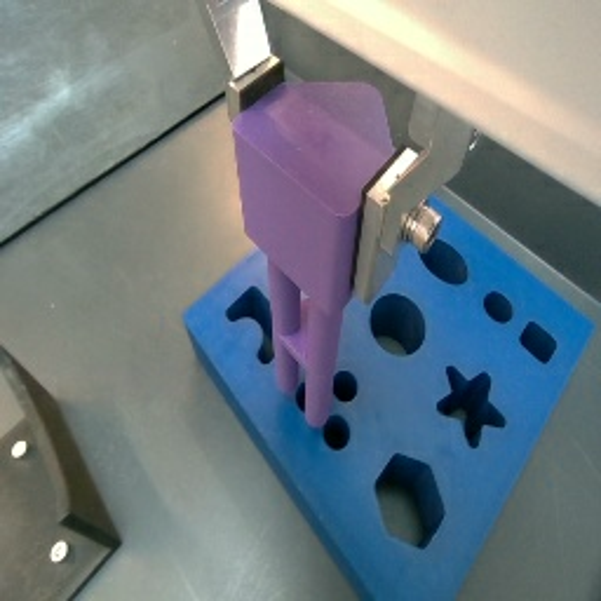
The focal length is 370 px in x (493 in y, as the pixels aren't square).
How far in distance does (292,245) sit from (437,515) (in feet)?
0.583

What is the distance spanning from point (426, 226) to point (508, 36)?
0.158ft

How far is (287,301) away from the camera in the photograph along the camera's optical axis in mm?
180

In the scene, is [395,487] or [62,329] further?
[62,329]

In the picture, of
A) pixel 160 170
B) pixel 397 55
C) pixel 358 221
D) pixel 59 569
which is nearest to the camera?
pixel 397 55

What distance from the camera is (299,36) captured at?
0.504 meters

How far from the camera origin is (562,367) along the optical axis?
26.2 centimetres

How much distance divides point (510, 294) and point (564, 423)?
0.300ft

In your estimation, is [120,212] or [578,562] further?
[120,212]

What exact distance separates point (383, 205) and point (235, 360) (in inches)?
7.24

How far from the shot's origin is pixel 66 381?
0.317 meters

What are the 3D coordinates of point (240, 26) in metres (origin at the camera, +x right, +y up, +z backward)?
(-0.018, 0.071, -0.125)

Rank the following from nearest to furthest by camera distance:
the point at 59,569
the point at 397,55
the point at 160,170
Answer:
the point at 397,55 → the point at 59,569 → the point at 160,170

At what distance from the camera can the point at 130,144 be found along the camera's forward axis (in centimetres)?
44.2

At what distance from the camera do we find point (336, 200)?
11.4 cm

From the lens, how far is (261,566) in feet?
0.831

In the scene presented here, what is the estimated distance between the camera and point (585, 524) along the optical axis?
0.861 ft

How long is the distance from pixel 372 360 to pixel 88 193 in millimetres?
356

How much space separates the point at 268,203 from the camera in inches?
5.28

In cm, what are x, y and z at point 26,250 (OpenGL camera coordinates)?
(-28.3, 4.0, -38.4)

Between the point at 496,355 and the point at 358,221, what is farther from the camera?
the point at 496,355

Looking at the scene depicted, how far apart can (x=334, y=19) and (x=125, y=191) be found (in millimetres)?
396

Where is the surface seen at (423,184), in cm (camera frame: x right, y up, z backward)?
(3.8, 2.5, -10.7)
